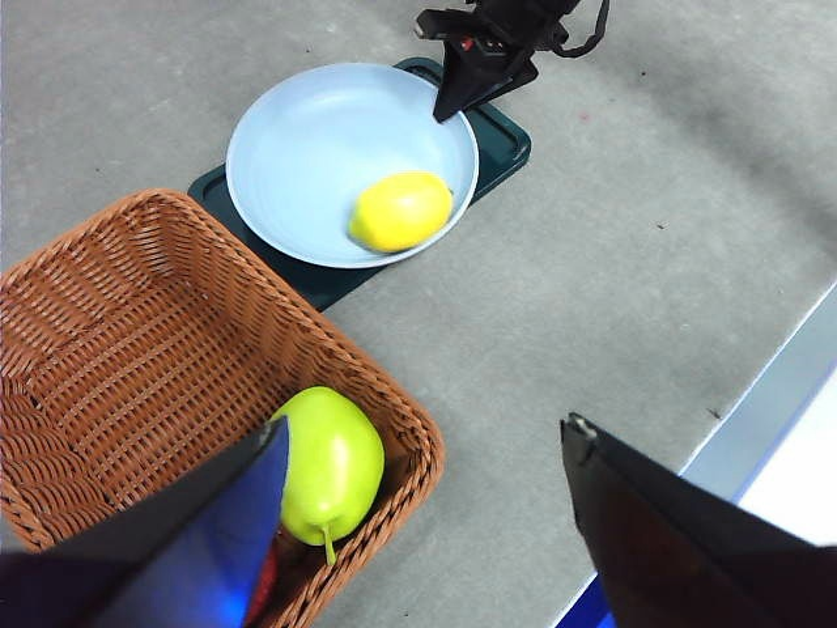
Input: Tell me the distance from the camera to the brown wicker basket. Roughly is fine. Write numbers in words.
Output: sixteen inches
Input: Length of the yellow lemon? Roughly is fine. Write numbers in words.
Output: three inches
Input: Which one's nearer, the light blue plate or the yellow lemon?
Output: the yellow lemon
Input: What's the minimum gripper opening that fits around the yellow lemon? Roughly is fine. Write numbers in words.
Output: two inches
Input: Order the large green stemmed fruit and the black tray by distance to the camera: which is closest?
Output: the large green stemmed fruit
